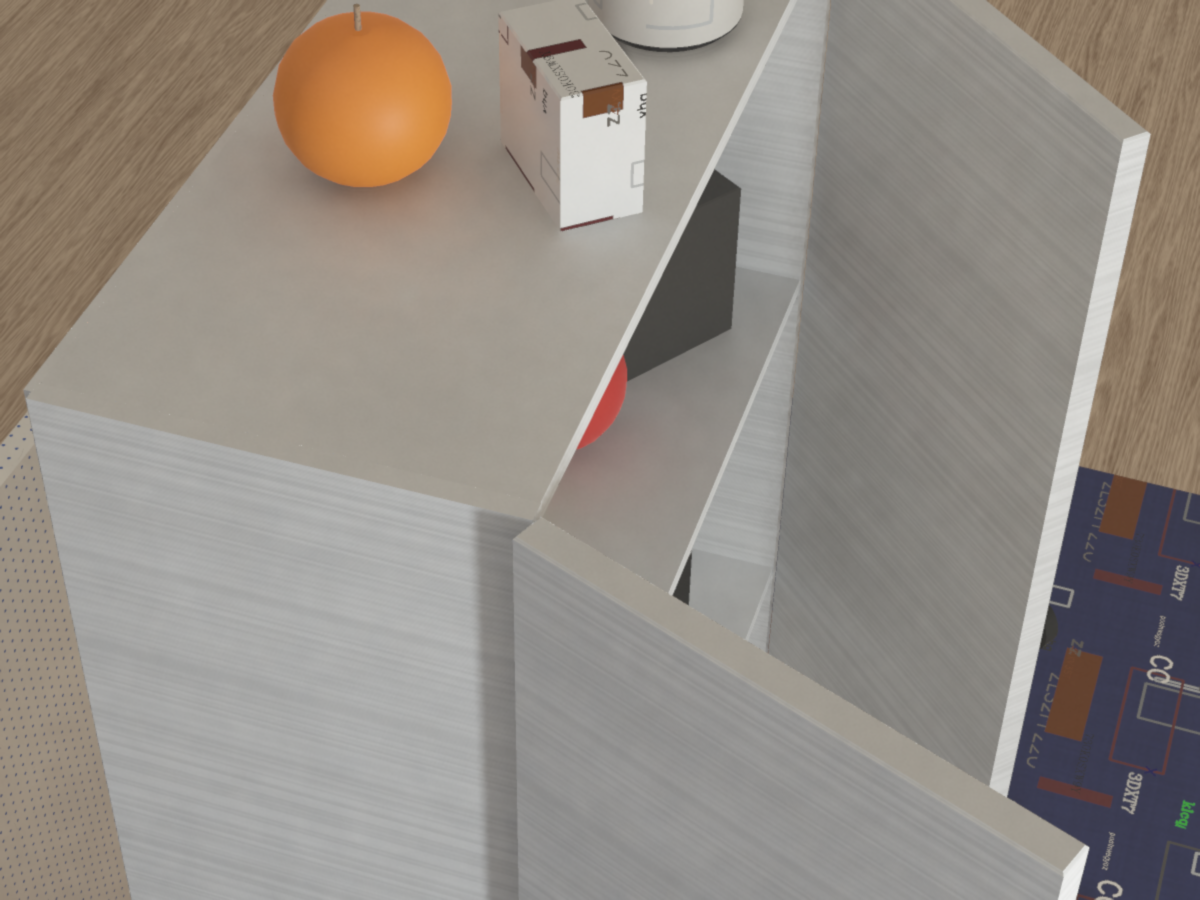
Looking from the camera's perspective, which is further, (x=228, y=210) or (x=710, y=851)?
(x=228, y=210)

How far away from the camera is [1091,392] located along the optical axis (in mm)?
1007

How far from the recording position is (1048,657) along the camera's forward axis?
5.202 ft

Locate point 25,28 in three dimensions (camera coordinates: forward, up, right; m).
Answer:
(3.597, 0.669, -0.912)

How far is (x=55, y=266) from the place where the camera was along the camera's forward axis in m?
3.154

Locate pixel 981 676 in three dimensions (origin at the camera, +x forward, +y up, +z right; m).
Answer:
(1.156, -0.116, 0.195)

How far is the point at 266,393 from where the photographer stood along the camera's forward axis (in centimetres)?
78.9

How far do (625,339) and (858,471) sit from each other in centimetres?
40.9

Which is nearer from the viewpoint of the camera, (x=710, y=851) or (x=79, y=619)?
(x=710, y=851)

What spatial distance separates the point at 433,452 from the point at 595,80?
15.7 centimetres

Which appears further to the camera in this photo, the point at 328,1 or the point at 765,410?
the point at 765,410

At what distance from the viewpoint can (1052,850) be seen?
649 mm

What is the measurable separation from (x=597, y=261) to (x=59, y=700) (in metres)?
0.873

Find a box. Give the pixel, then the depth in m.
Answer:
[572,112], 0.823 m

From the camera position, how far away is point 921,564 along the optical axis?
46.25 inches

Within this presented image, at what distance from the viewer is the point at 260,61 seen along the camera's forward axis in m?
3.538

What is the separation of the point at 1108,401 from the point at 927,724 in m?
1.830

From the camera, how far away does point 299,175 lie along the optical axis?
88.3cm
